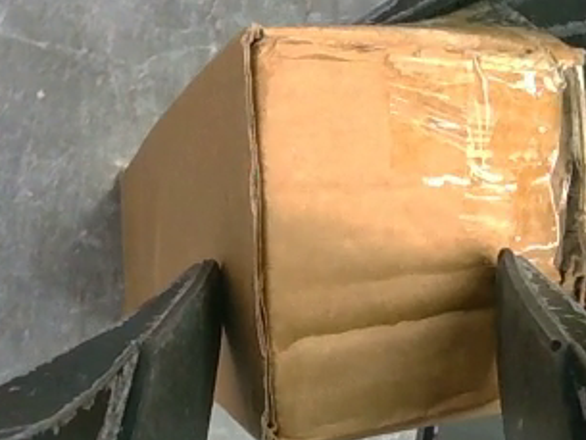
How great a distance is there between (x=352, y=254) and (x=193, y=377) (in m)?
0.033

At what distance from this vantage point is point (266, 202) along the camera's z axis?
0.127 meters

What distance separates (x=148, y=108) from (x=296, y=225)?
0.243 metres

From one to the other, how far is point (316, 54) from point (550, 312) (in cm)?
5.9

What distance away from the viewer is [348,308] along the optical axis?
0.131 m

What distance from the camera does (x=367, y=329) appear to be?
13.2 cm

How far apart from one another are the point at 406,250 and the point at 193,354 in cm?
4.1

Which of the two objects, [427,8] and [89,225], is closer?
[427,8]

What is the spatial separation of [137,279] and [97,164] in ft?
0.264

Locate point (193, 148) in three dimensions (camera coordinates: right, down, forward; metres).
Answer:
(-0.022, -0.016, 0.173)

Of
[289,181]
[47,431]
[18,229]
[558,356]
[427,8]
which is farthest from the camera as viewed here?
[18,229]

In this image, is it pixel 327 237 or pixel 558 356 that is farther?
pixel 327 237

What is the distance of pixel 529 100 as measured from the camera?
14.7cm

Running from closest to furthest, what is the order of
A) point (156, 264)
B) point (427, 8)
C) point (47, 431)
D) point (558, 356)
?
1. point (47, 431)
2. point (558, 356)
3. point (427, 8)
4. point (156, 264)

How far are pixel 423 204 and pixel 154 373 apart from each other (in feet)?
0.194

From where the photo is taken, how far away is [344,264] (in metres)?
0.131

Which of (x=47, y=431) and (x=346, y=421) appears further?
(x=346, y=421)

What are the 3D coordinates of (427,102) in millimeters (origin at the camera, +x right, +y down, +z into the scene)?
(25, -22, 139)

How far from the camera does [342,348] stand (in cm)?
13.0

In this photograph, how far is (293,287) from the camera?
127 millimetres

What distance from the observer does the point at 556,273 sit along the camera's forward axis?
0.149 meters

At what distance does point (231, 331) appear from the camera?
144mm

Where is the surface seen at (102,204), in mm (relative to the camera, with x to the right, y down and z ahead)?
(-83, -7, 342)
